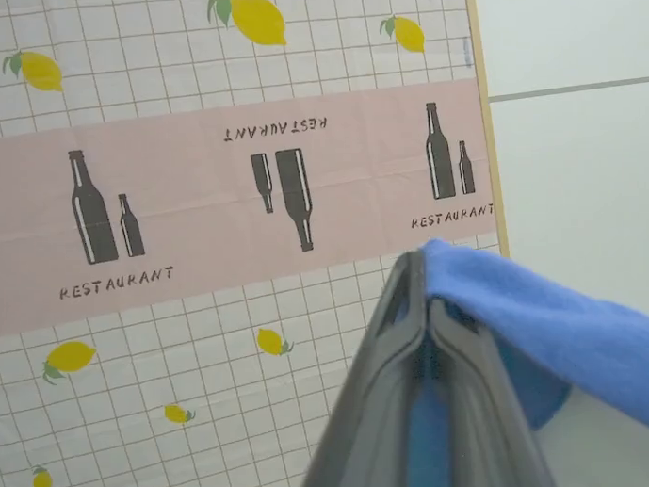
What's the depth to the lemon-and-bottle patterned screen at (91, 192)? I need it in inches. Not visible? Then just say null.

30.8

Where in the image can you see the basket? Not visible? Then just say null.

null

